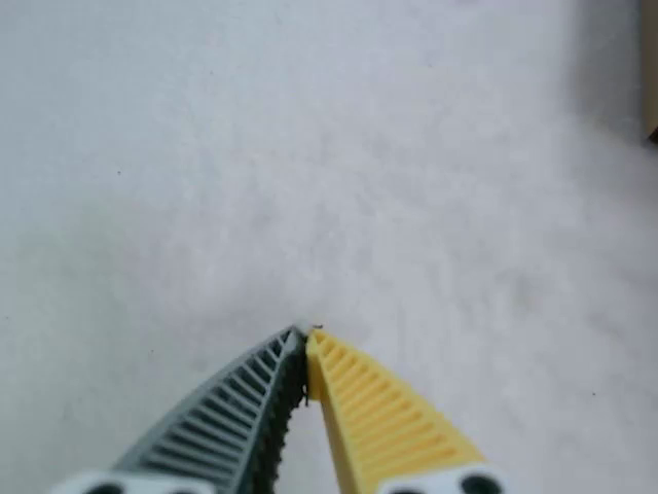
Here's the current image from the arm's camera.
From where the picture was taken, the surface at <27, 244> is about 8.2 in away.
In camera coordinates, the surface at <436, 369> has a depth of 6.4 in.
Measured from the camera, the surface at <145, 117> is 9.0 in away.
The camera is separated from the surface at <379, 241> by 7.3 in.
